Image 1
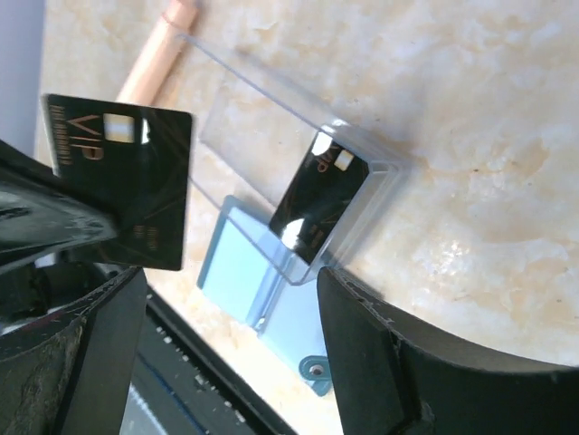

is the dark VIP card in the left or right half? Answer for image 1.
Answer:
left
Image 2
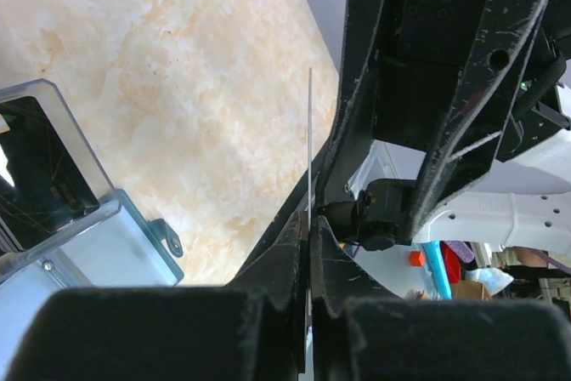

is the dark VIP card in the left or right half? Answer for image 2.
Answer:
left
